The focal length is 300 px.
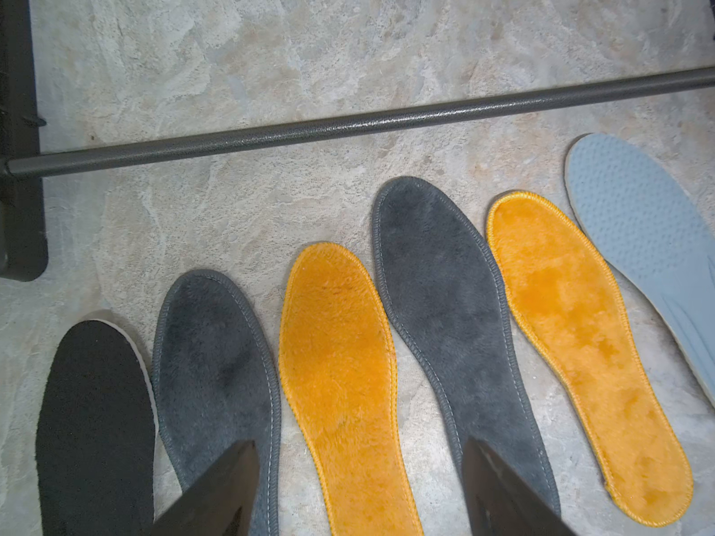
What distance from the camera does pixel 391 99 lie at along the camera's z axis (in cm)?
23.6

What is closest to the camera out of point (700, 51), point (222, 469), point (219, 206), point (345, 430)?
point (222, 469)

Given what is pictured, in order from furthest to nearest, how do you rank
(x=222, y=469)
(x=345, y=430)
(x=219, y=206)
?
(x=219, y=206), (x=345, y=430), (x=222, y=469)

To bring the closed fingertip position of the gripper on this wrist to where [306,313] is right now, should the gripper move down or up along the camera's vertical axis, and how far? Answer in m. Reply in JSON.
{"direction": "up", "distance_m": 0.024}

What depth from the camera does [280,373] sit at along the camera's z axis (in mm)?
202

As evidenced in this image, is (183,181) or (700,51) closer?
(183,181)

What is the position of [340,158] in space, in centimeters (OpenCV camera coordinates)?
(-1.3, -7.6, 22.9)

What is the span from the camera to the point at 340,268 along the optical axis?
213mm

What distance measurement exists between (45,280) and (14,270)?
0.68 inches

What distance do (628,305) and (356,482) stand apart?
0.233 metres

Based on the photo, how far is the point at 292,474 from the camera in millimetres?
197

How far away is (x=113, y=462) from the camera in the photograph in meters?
0.187

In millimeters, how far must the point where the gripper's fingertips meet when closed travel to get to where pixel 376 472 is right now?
127

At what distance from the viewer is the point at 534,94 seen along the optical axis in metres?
0.239

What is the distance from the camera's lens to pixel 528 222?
223mm

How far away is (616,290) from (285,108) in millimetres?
278

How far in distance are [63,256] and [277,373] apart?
0.168 metres

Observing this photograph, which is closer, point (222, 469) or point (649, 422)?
point (222, 469)

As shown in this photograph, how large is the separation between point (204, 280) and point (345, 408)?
4.96 inches

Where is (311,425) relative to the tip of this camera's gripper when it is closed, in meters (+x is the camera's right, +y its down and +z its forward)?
(-0.032, 0.045, 0.105)

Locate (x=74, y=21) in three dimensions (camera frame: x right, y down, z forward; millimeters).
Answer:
(-213, -174, 237)

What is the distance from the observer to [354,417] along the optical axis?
200 mm

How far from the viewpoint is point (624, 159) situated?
0.235 m

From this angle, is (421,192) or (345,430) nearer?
(345,430)

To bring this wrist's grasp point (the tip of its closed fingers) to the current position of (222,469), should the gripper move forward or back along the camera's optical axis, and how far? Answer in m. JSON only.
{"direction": "back", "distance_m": 0.018}

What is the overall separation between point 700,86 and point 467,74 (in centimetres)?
19.0

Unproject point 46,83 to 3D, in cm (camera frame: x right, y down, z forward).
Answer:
(-22.9, -12.7, 22.9)
